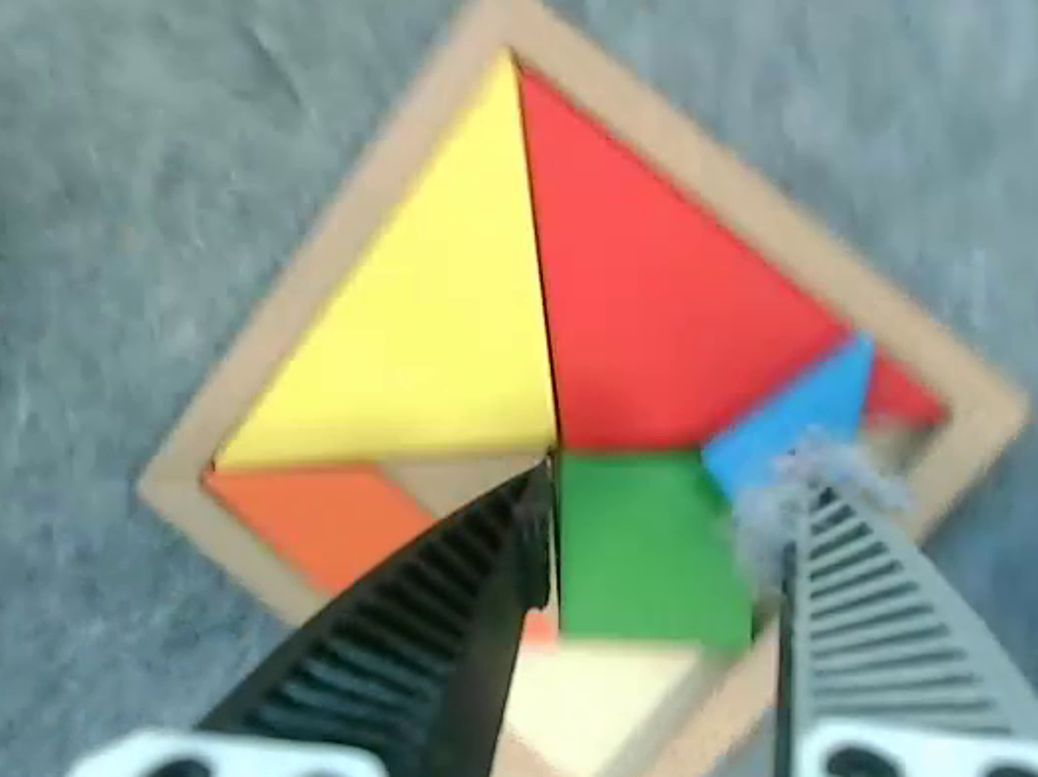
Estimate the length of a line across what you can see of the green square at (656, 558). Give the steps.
Real size ≈ 3.6 cm
Edge pixels: (656, 454), (656, 641)
Size in pixels = 641 - 454 = 187 px
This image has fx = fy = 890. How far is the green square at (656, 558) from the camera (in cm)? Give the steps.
Depth = focal length × real size / size in pixels = 890 × 3.6 / 187 = 17.1 cm
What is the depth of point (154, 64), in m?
0.18
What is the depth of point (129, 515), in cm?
19.0
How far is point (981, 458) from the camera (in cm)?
15.9
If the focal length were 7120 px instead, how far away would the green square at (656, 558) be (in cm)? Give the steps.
Depth = focal length × real size / size in pixels = 7120 × 3.6 / 187 = 137.1 cm
